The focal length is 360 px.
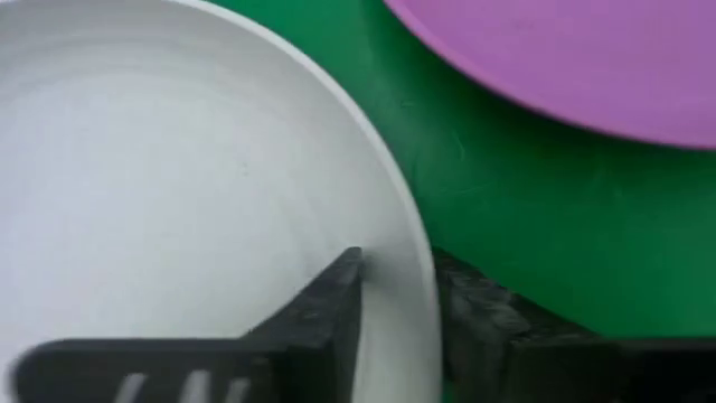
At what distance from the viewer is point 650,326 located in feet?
0.32

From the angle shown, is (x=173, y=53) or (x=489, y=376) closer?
(x=489, y=376)

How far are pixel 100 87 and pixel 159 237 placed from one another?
5.3 centimetres

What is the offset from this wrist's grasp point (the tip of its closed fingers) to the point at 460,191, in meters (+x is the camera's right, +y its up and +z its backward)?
(0.020, 0.023, -0.001)

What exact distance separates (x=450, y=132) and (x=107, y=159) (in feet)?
0.37

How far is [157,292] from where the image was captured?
11.8 cm

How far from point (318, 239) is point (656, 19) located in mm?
112

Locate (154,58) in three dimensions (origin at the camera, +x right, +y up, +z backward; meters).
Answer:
(-0.066, 0.047, -0.115)

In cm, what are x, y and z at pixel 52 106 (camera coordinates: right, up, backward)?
(-10.3, 3.3, -12.0)

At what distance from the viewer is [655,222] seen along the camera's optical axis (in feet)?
0.33

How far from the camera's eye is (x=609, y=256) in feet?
0.33

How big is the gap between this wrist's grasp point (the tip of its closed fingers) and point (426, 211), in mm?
20

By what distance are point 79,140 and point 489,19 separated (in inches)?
5.32

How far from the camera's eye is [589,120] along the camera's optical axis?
0.08m

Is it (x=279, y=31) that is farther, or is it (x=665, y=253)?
(x=279, y=31)

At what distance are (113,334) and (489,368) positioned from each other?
0.393ft

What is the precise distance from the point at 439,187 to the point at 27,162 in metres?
0.14

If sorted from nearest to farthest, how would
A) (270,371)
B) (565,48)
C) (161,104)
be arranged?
(270,371) < (565,48) < (161,104)

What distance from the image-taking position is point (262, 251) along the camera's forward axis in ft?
0.38

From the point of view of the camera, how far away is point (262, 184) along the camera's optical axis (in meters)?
0.12

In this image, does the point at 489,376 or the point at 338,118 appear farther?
the point at 338,118

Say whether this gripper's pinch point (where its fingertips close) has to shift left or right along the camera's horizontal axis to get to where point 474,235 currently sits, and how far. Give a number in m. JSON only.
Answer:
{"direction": "right", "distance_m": 0.024}

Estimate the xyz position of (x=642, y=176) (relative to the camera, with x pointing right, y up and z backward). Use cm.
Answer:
(8.0, 0.8, -10.2)

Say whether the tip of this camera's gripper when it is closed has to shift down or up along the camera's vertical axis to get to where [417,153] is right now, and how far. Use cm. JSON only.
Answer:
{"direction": "up", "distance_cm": 3.5}

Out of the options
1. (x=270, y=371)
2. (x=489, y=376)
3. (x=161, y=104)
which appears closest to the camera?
(x=270, y=371)

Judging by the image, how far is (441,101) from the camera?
0.377ft

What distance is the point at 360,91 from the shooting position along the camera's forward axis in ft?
0.39
